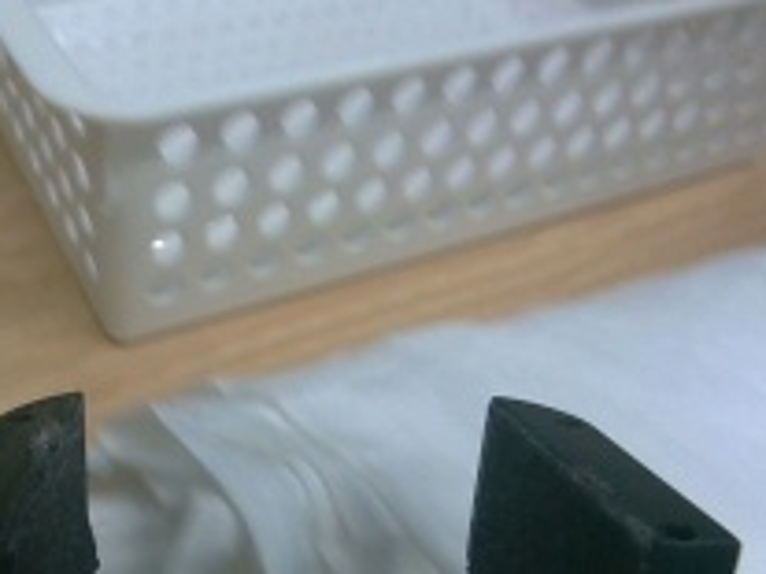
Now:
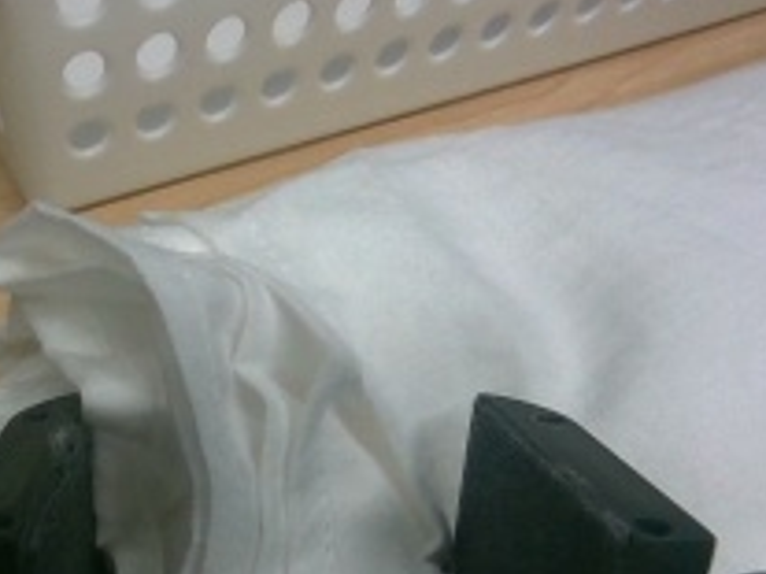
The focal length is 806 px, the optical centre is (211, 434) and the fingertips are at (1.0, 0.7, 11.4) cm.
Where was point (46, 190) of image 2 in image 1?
[126, 326]
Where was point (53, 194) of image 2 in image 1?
[131, 329]
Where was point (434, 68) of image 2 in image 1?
[432, 231]
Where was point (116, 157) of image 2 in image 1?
[184, 304]
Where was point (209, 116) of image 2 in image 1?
[256, 273]
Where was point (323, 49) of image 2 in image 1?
[347, 223]
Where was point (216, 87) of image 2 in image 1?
[264, 252]
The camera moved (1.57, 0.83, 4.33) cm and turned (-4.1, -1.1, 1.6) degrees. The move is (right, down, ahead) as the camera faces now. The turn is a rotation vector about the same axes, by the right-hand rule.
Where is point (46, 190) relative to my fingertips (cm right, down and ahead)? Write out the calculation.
Same point in image 1: (126, 326)
Lens distortion: small
Without the rotation = (126, 326) rotated by (4.1, 1.1, -1.6) degrees = (137, 269)
Parallax in x = 137 - 46 = 91 px
Pixels from centre = 137 - 211 = -74 px
Depth = (focal length * move right - pixels from centre * move ahead) / parallax = (806 * 1.57 - (-74) * 4.33) / 91 = (1265.42 - (-320.42)) / 91 = 1585.84 / 91 = 17.4 cm
Right of the camera = (x - centre x) * depth / focal length = (46 - 211) * 17.4 / 806 = -3.6 cm
Down from the camera = (y - centre y) * depth / focal length = (190 - 434) * 17.4 / 806 = -5.3 cm
From the fingertips = (right, down, depth) - fingertips = (-3.6, -5.3, 17.4) - (1.0, 0.7, 11.4) = (-4.6, -6.0, 6.0) cm
Between the fingers? no
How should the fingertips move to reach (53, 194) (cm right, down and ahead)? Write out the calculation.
Same point in image 1: (131, 329)
Lens distortion: small
Without the rotation = (131, 329) rotated by (4.1, 1.1, -1.6) degrees = (142, 272)
Parallax in x = 142 - 53 = 89 px
Pixels from centre = 142 - 211 = -69 px
Depth = (focal length * move right - pixels from centre * move ahead) / parallax = (806 * 1.57 - (-69) * 4.33) / 89 = (1265.42 - (-298.77)) / 89 = 1564.19 / 89 = 17.6 cm
Right of the camera = (x - centre x) * depth / focal length = (53 - 211) * 17.6 / 806 = -3.5 cm
Down from the camera = (y - centre y) * depth / focal length = (194 - 434) * 17.6 / 806 = -5.2 cm
From the fingertips = (right, down, depth) - fingertips = (-3.5, -5.2, 17.6) - (1.0, 0.7, 11.4) = (-4.5, -5.9, 6.2) cm
Between the fingers? no
